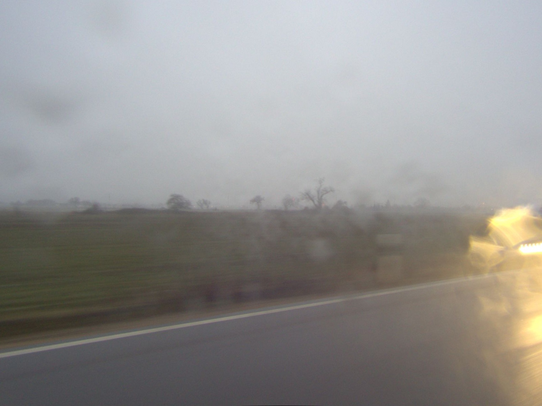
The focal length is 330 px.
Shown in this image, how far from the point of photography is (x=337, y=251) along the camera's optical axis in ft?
60.7

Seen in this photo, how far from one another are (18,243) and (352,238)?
22.3 m

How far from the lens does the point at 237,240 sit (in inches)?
943

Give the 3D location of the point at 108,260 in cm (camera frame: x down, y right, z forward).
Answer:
(244, -712, 1492)

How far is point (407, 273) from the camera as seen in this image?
331 inches

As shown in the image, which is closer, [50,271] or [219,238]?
[50,271]

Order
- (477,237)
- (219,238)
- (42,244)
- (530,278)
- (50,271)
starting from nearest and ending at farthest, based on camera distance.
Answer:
(530,278), (50,271), (42,244), (219,238), (477,237)

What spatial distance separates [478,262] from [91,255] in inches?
618

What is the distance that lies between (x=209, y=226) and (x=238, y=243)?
17.5 meters

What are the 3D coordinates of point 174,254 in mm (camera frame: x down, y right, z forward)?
(2450, -4702, 16502)

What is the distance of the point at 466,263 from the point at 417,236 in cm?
1971

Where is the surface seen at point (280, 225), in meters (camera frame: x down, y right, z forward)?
(2.76, 1.21, 42.13)

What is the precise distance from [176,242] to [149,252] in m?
3.93

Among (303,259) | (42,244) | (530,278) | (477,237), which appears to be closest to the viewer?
(530,278)

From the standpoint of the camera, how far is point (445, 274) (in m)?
8.34

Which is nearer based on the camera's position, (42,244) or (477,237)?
(42,244)

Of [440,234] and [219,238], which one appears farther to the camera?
[440,234]

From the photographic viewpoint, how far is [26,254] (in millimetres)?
16101

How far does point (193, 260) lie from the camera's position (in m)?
15.5

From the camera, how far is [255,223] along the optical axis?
4533cm

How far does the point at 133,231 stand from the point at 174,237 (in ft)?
22.2

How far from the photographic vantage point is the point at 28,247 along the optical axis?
62.5 ft

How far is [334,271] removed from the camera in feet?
43.0
